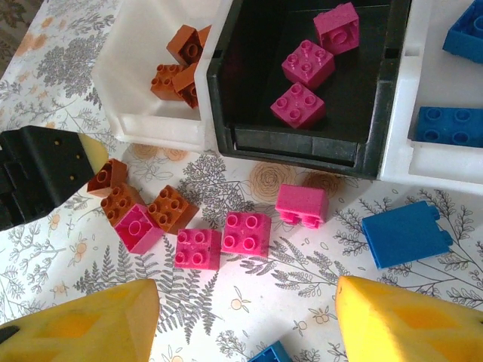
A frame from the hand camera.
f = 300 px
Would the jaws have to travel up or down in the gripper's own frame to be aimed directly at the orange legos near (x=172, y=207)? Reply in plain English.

In the gripper's frame, pointing straight at the orange legos near (x=172, y=207) requires the gripper to move down.

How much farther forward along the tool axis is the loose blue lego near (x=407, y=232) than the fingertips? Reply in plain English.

Looking down the gripper's axis, the fingertips are behind the loose blue lego near (x=407, y=232) by 7.4 cm.

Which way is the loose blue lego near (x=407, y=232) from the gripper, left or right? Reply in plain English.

From the hand's current position, the loose blue lego near (x=407, y=232) is to the right.

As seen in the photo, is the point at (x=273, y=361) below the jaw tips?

Yes.

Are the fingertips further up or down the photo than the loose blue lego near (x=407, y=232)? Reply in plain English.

The fingertips are further down in the photo.

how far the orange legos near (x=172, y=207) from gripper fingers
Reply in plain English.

The separation between the fingertips and the orange legos near (x=172, y=207) measures 17.1 cm.

